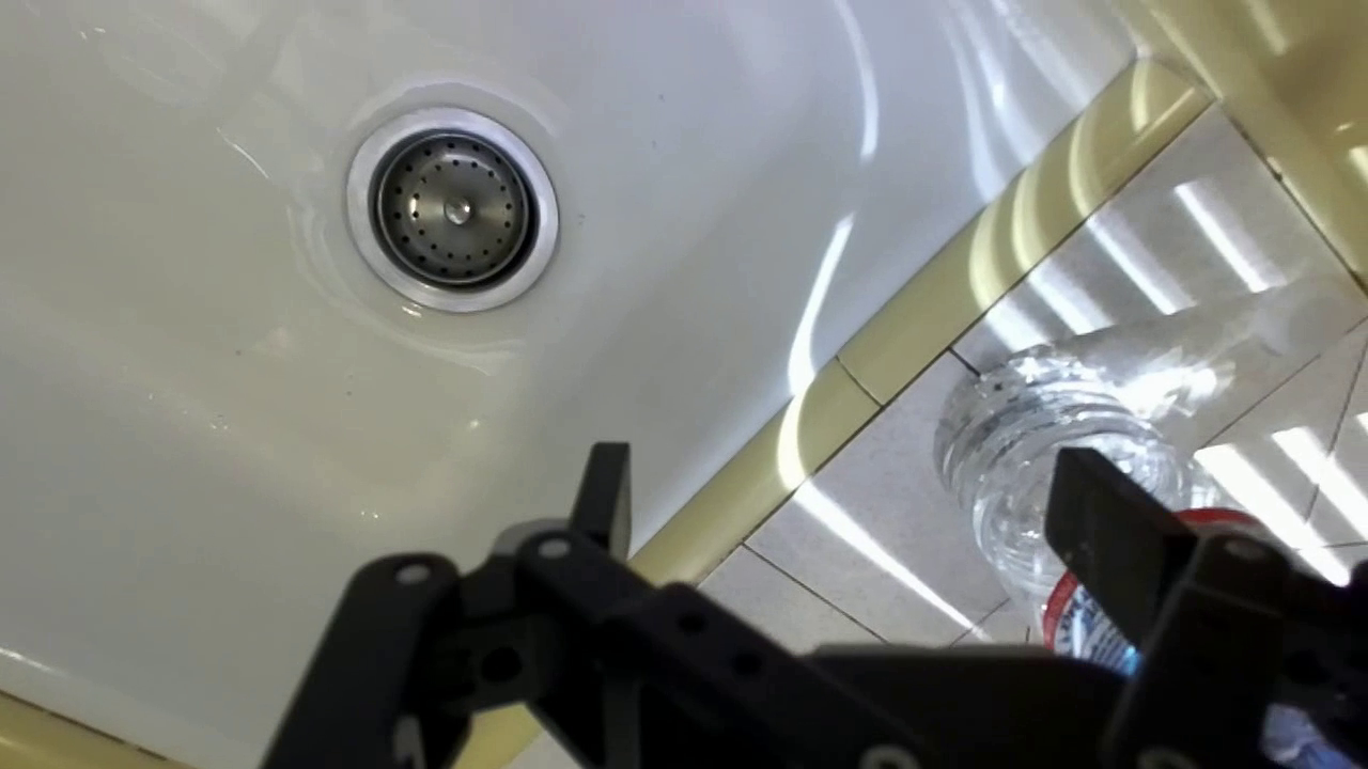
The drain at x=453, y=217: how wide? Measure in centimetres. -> Best guess: 11.0 cm.
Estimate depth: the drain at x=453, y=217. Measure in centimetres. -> It's 43.5 cm away.
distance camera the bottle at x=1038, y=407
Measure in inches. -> It's roughly 9.9 in from the lens.
